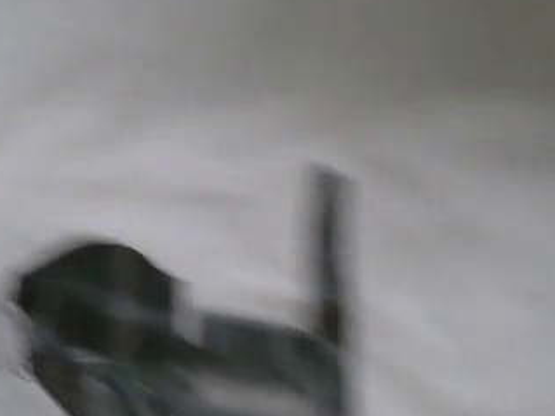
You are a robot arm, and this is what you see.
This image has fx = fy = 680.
Could you check which is nearer to the camera, the spot at pixel (70,279) or the spot at pixel (552,326)? The spot at pixel (552,326) is closest.
how far away is the spot at pixel (256,368) from the camera in this shot I'd say 7.0 inches.
Tell me the distance between the spot at pixel (401,293) and the spot at pixel (279,47). Approximately 2.6 inches.
For this image, determine the depth of the spot at pixel (155,133). I'd say 6.9 inches.
